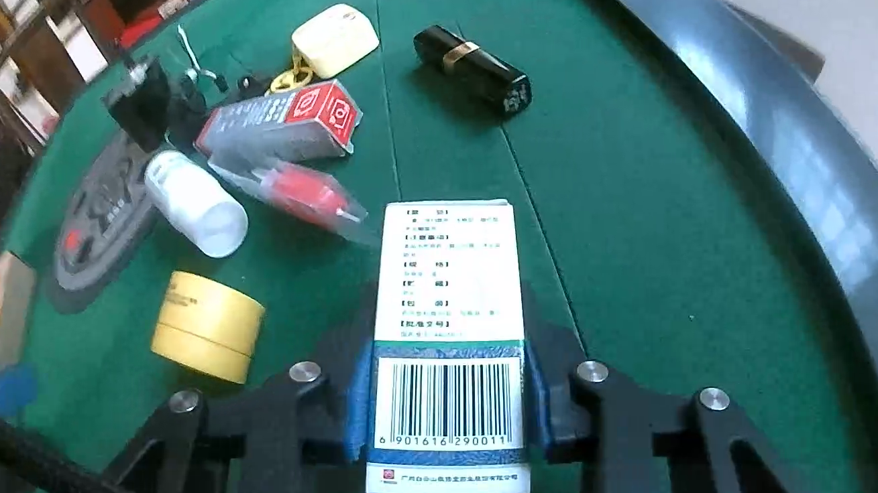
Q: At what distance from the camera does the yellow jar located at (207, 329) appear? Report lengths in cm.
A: Seen from the camera, the yellow jar located at (207, 329) lies at a depth of 12.2 centimeters.
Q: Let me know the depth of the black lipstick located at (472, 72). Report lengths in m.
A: The z-distance from the camera to the black lipstick located at (472, 72) is 0.177 meters.
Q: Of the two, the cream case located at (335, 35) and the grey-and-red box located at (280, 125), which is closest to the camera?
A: Between the grey-and-red box located at (280, 125) and the cream case located at (335, 35), the nearer to the camera turns out to be the grey-and-red box.
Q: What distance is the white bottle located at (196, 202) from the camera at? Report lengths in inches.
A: The estimated depth of the white bottle located at (196, 202) from the camera is 6.4 inches.
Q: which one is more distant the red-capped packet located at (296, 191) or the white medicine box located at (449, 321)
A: As for the red-capped packet located at (296, 191) and the white medicine box located at (449, 321), the farther away is the red-capped packet.
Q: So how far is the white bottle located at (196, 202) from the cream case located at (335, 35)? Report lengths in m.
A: The white bottle located at (196, 202) and the cream case located at (335, 35) are 0.127 meters apart.
